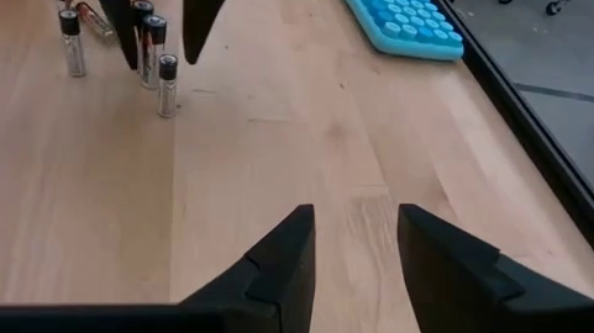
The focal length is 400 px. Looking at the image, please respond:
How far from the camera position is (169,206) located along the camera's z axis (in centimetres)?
22.0

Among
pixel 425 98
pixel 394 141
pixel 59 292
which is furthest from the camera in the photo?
pixel 425 98

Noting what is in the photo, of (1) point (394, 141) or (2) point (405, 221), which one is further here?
(1) point (394, 141)

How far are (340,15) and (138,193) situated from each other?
0.965 feet

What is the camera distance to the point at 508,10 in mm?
3054

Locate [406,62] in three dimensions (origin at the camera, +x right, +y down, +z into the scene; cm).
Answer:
(11.0, -10.5, 39.3)

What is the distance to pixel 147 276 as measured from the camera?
0.194m

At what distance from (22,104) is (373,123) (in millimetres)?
233

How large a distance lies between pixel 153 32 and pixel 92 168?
8.8cm

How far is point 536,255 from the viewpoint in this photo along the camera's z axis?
0.270 meters

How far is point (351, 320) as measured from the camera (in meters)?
0.206

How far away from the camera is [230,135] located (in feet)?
0.873

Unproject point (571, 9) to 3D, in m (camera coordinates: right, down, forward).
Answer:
(2.570, -1.475, 3.547)

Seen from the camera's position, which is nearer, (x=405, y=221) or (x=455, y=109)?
(x=405, y=221)

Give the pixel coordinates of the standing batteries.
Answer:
(148, 41)

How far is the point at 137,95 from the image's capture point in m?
0.267

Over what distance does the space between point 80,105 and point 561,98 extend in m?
2.724

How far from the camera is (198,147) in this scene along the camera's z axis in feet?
0.827
